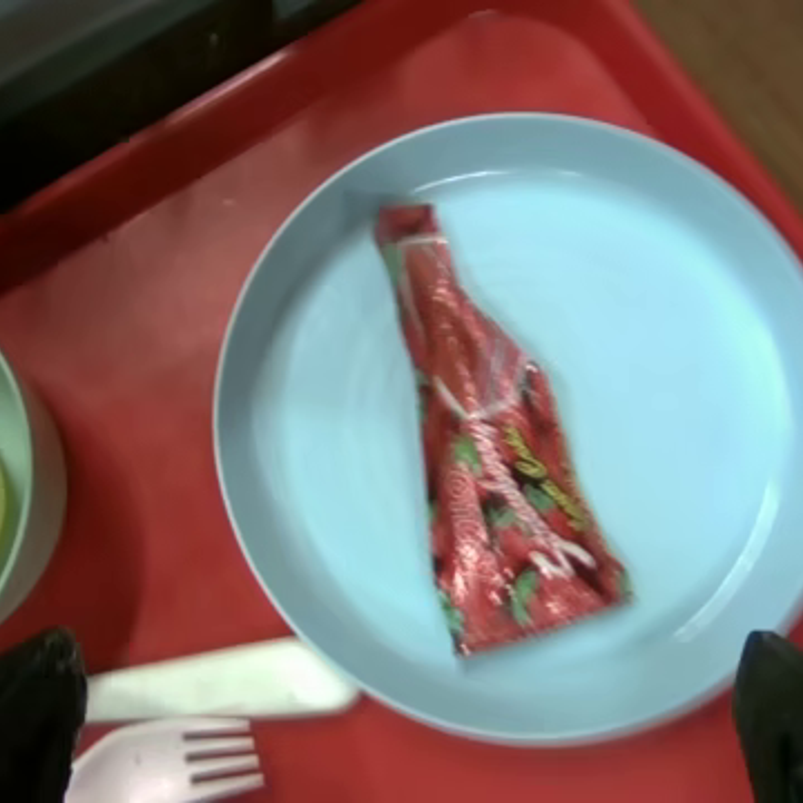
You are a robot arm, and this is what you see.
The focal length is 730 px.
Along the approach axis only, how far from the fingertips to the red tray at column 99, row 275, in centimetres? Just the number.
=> 16.1
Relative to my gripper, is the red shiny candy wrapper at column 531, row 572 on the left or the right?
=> right
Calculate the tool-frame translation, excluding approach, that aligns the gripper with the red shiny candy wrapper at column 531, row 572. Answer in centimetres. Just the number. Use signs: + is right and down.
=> [3.5, 6.2]
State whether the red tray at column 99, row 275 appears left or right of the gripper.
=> left
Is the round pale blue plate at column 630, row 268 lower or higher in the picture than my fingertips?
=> higher
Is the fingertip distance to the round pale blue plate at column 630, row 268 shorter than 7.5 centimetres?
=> no
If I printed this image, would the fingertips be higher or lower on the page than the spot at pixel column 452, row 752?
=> higher
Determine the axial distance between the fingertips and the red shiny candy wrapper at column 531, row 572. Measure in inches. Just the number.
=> 3.9
